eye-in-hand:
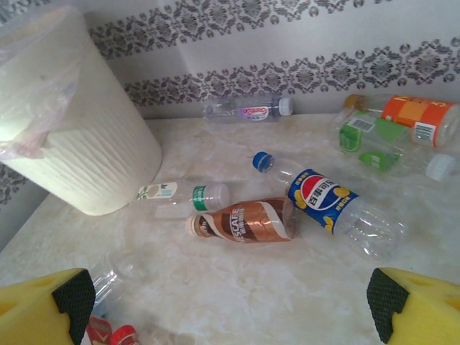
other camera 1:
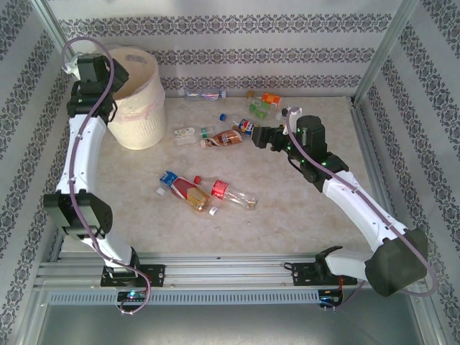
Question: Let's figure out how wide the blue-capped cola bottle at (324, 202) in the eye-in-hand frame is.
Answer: roughly 5.4 cm

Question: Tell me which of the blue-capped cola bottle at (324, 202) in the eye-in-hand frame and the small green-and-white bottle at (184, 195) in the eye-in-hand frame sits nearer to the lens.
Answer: the blue-capped cola bottle

